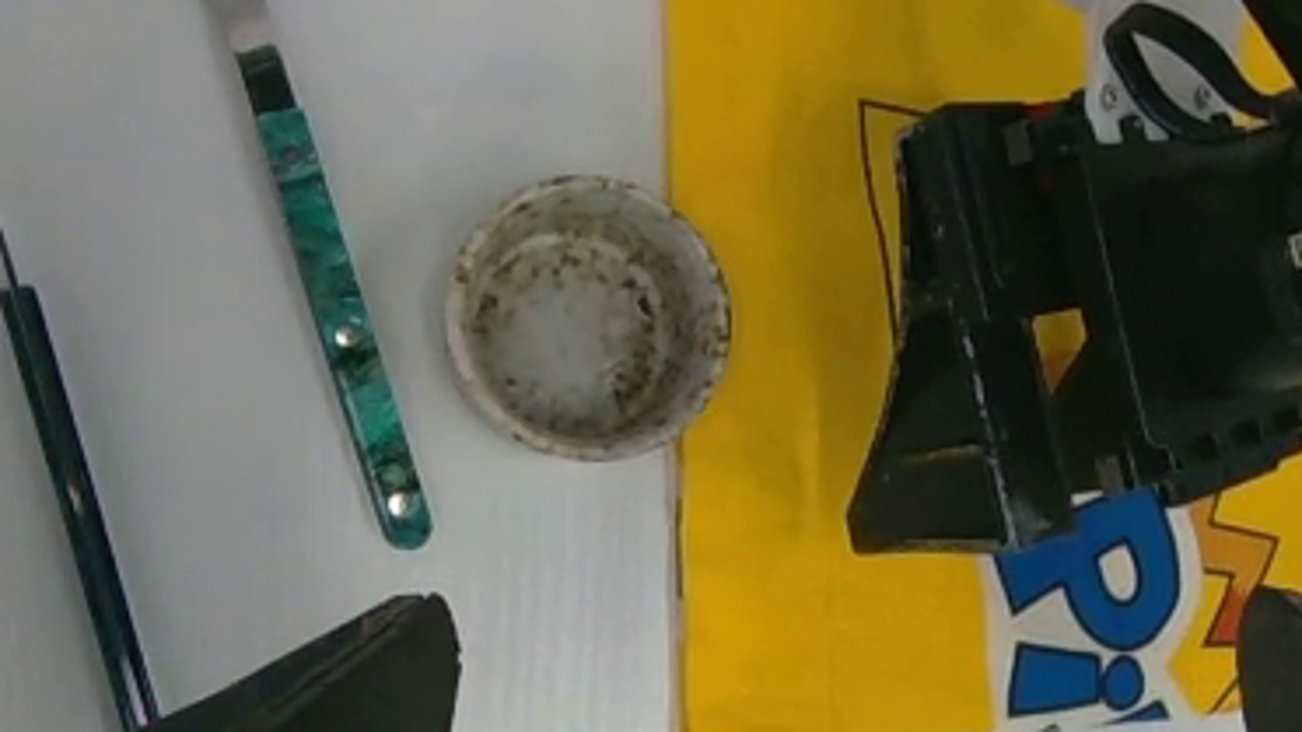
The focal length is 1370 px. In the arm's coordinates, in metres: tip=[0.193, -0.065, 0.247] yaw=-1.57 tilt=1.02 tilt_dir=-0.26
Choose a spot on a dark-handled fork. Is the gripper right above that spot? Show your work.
Dark-handled fork: at (29, 373)
Going straight down, the gripper lands at: (507, 596)
Error right in the image ≈ -0.113 m
Error up in the image ≈ 0.052 m
Image right, in the arm's axes = (cos(yaw), sin(yaw)) = (cos(-1.57), sin(-1.57)) = (0.001, -1.000)
Image up, in the arm's axes = (-sin(yaw), cos(yaw)) = (1.000, 0.001)
Move = error right · image right + error up · image up = -0.113 · (0.001, -1.000) + 0.052 · (1.000, 0.001) = (0.052, 0.113) m
Target = tip + move = (0.193, -0.065) + (0.052, 0.113) = (0.245, 0.048) m
Length of the move = √(0.052² + 0.113²) = 0.124 m
Lined up (within 0.02 m)? 0.124 ≥ 0.02, so no
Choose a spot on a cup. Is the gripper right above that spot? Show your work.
Cup: at (589, 320)
Going straight down, the gripper lands at: (507, 596)
Error right in the image ≈ 0.019 m
Error up in the image ≈ 0.075 m
Image right, in the arm's axes = (cos(yaw), sin(yaw)) = (cos(-1.57), sin(-1.57)) = (0.001, -1.000)
Image up, in the arm's axes = (-sin(yaw), cos(yaw)) = (1.000, 0.001)
Move = error right · image right + error up · image up = 0.019 · (0.001, -1.000) + 0.075 · (1.000, 0.001) = (0.075, -0.019) m
Target = tip + move = (0.193, -0.065) + (0.075, -0.019) = (0.268, -0.084) m
Length of the move = √(0.075² + (-0.019)²) = 0.077 m
Lined up (within 0.02 m)? 0.077 ≥ 0.02, so no
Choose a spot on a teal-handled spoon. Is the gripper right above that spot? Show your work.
Teal-handled spoon: at (274, 89)
Going straight down, the gripper lands at: (507, 596)
Error right in the image ≈ -0.063 m
Error up in the image ≈ 0.127 m
Image right, in the arm's axes = (cos(yaw), sin(yaw)) = (cos(-1.57), sin(-1.57)) = (0.001, -1.000)
Image up, in the arm's axes = (-sin(yaw), cos(yaw)) = (1.000, 0.001)
Move = error right · image right + error up · image up = -0.063 · (0.001, -1.000) + 0.127 · (1.000, 0.001) = (0.127, 0.063) m
Target = tip + move = (0.193, -0.065) + (0.127, 0.063) = (0.320, -0.002) m
Length of the move = √(0.127² + 0.063²) = 0.142 m
Lined up (within 0.02 m)? 0.142 ≥ 0.02, so no
